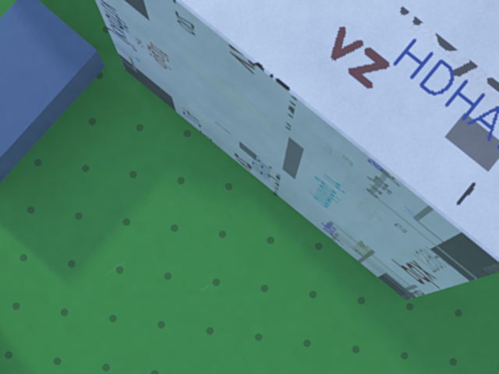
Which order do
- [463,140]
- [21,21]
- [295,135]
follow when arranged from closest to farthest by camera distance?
[463,140] < [295,135] < [21,21]

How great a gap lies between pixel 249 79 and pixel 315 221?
177mm

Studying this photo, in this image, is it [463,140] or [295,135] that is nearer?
[463,140]

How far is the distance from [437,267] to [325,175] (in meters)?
0.049

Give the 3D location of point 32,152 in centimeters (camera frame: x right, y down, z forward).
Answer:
(-9.9, -1.6, 54.3)

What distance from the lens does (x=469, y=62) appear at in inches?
13.11

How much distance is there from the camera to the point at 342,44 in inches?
13.13

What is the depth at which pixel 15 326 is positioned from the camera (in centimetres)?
53.2

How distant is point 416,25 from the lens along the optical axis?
13.17 inches

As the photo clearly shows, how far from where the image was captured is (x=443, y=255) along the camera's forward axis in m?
0.378

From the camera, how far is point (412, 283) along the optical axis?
0.475 metres

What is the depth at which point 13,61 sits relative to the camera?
20.40 inches

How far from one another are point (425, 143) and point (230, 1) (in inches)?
2.67

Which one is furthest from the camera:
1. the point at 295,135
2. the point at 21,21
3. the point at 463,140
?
the point at 21,21

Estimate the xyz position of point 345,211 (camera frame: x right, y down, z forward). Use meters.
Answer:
(0.036, 0.009, 0.443)

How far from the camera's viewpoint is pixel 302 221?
0.539 m

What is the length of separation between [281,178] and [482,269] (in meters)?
0.148

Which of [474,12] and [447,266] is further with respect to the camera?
[447,266]

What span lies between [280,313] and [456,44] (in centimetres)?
22.7

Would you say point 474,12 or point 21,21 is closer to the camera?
point 474,12

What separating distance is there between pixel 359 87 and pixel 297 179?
13.0 cm

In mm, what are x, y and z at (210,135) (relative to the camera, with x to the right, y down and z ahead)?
(-18, -23, 533)

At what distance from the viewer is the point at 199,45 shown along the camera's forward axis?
1.207 feet
